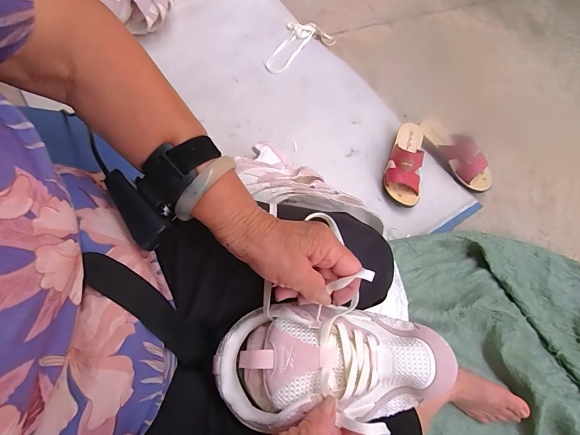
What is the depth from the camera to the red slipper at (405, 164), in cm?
82.6
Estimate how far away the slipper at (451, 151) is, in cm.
84.9
